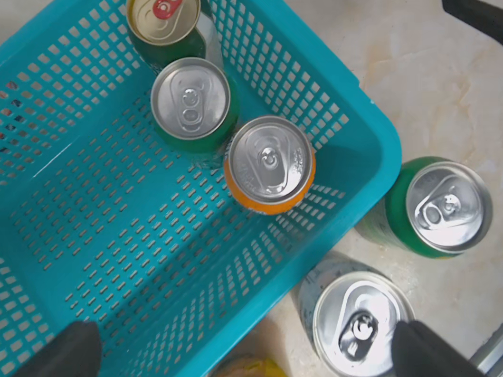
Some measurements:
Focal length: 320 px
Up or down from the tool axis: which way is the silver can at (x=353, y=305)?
Down.
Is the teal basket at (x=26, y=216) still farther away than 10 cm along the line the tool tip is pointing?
Yes.
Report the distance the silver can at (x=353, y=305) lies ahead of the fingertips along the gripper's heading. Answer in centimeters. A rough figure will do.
Roughly 5 cm.
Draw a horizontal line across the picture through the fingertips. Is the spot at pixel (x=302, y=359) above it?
No.
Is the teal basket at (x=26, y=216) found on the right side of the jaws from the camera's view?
No.
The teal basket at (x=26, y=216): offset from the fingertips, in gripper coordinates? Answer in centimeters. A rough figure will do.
21 cm left; 12 cm down; 19 cm forward.
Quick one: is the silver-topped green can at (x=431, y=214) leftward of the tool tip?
No.
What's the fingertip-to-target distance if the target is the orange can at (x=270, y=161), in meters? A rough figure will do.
Roughly 0.12 m.
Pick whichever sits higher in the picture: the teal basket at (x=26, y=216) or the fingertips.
The teal basket at (x=26, y=216).
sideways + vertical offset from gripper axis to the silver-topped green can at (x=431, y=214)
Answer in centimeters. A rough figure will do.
13 cm right; 4 cm down.
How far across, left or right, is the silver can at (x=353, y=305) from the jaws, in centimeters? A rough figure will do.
6 cm right.
